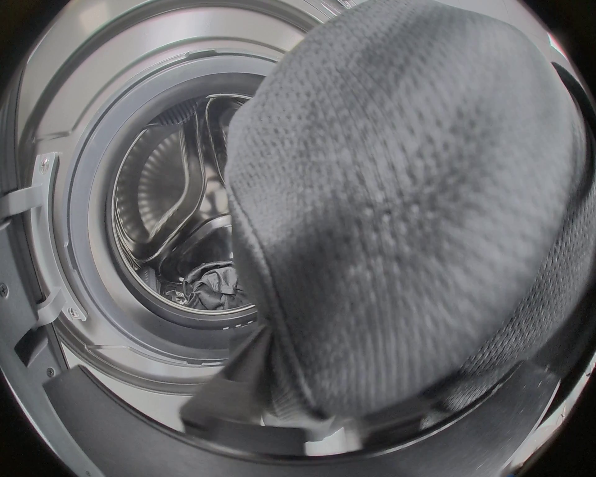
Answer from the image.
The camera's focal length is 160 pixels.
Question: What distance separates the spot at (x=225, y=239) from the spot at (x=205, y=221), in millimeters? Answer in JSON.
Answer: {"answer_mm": 76}

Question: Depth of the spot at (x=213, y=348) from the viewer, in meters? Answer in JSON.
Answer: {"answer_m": 0.157}

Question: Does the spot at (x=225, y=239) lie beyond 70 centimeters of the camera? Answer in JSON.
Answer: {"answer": false}

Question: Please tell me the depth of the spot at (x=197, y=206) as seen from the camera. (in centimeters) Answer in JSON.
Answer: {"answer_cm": 32.7}

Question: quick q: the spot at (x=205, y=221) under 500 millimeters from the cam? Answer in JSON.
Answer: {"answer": true}

